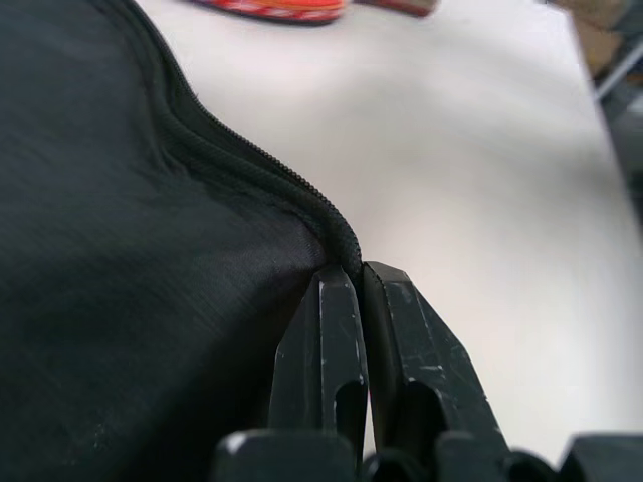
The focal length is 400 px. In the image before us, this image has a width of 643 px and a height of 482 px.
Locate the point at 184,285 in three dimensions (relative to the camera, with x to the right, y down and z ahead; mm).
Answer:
(-33, 10, 95)

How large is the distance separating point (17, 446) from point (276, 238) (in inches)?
2.95

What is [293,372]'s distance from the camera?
61 millimetres

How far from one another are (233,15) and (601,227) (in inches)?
10.36

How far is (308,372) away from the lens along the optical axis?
6.1 centimetres

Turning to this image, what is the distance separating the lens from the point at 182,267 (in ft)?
0.324

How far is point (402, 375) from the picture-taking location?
61 mm

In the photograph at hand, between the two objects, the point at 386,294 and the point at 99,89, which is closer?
the point at 386,294

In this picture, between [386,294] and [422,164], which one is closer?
[386,294]

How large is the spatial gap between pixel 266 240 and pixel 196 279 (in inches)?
0.83

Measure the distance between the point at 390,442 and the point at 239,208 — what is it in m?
0.074

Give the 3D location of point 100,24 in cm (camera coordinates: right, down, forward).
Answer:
(-10.5, -10.5, 18.6)

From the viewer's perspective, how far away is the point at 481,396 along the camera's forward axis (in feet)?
0.201

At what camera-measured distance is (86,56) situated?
0.173 m

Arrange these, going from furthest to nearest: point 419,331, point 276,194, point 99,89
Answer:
point 99,89
point 276,194
point 419,331

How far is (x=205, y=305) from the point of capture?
0.093 m

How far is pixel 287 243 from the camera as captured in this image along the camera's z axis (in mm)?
106

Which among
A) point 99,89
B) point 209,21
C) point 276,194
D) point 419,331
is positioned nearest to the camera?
point 419,331

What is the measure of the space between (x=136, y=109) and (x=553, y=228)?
0.213 meters

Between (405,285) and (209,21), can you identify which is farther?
(209,21)

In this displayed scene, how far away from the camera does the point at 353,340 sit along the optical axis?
0.066m

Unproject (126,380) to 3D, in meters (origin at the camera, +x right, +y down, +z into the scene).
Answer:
(-0.044, 0.031, 0.087)
